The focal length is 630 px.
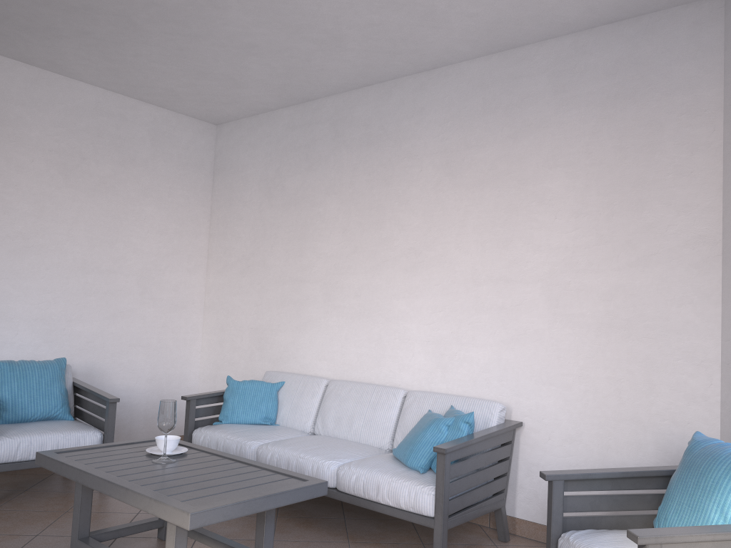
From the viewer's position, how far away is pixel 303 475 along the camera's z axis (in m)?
2.84

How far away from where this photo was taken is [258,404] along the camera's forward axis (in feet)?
14.6

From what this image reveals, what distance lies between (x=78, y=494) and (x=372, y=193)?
2.65 meters

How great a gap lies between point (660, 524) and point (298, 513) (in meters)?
2.16

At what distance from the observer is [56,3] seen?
11.9ft

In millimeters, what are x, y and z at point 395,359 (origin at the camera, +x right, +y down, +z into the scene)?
(200, 577, 4281)

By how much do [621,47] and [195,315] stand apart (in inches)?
157

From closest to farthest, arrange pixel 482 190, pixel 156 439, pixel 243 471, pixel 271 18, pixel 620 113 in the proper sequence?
pixel 243 471
pixel 156 439
pixel 620 113
pixel 271 18
pixel 482 190

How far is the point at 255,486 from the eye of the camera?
2.65m

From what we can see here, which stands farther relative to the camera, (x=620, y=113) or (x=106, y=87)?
(x=106, y=87)

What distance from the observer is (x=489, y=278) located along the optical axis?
3875mm

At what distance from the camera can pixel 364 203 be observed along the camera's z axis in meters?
4.58

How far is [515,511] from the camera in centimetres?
363

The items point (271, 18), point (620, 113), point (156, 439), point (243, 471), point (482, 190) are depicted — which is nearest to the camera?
point (243, 471)

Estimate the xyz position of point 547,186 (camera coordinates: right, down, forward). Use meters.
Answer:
(1.06, -0.51, 3.68)

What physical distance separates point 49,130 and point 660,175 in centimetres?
415

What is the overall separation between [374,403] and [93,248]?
2.56 m

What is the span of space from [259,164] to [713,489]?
4185 mm

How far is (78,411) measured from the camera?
14.8ft

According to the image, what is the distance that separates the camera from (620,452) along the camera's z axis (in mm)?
3292

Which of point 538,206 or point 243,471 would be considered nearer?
point 243,471

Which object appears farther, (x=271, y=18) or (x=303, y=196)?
(x=303, y=196)

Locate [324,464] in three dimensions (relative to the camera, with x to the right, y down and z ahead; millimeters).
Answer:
(-229, 1067, 3537)
